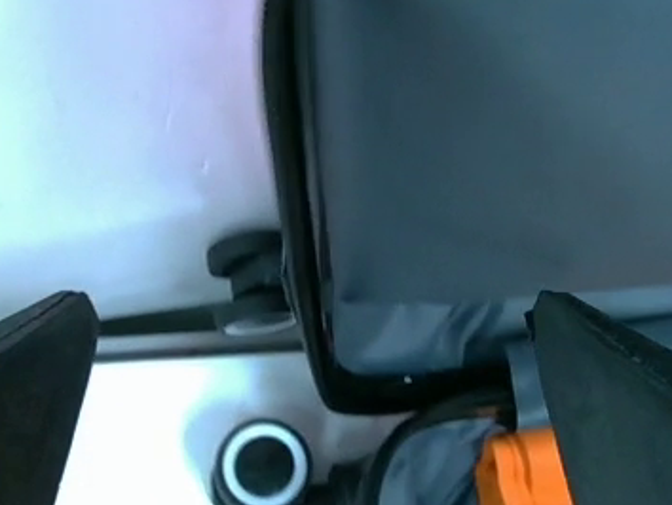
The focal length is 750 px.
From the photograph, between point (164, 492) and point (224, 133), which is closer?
point (224, 133)

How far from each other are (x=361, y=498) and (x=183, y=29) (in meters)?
0.232

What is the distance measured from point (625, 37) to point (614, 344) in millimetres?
68

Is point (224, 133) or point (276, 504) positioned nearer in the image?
point (224, 133)

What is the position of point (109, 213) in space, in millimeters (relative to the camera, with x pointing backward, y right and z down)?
(-379, -116, -20)

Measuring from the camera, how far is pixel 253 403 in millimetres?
471

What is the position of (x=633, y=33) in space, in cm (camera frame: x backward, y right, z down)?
(-14.4, 5.9, -4.3)

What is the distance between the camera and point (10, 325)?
0.120 m

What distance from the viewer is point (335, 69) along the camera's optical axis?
5.71 inches

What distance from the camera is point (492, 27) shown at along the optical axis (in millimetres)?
139

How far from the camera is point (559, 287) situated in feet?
0.887

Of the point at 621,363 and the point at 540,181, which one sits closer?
the point at 621,363

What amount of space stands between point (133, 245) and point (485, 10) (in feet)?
1.056

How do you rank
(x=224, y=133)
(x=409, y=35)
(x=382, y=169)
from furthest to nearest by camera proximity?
(x=224, y=133)
(x=382, y=169)
(x=409, y=35)

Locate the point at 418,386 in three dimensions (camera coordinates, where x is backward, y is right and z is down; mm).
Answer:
(-394, 43, 70)

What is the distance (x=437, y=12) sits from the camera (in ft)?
0.439

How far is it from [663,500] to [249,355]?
1.315 ft

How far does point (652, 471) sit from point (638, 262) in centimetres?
16.3

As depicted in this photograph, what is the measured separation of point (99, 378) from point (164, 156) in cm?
18.3

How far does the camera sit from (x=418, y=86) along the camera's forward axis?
0.504 ft

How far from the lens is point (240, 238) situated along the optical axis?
0.422 meters

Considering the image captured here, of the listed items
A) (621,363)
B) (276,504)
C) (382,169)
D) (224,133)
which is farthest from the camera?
(276,504)

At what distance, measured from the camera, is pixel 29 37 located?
0.829ft
